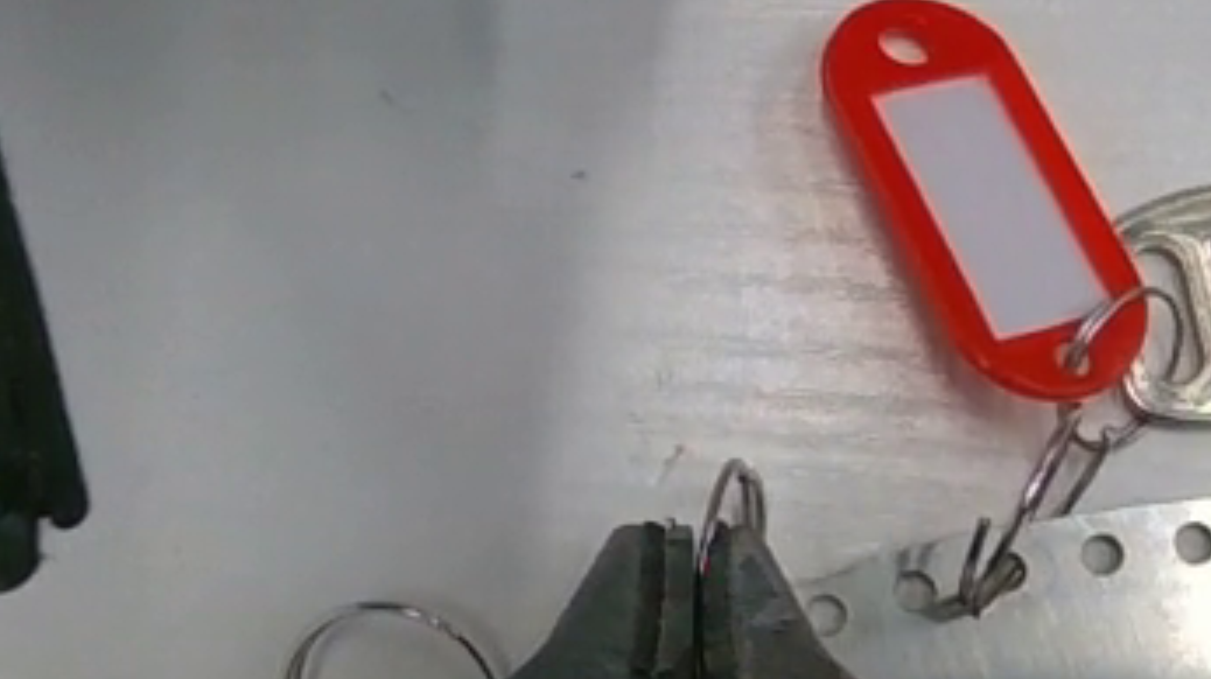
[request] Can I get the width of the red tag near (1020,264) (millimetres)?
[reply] It measures about 20 mm.
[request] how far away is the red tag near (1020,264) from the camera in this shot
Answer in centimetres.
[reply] About 15.5 cm from the camera.
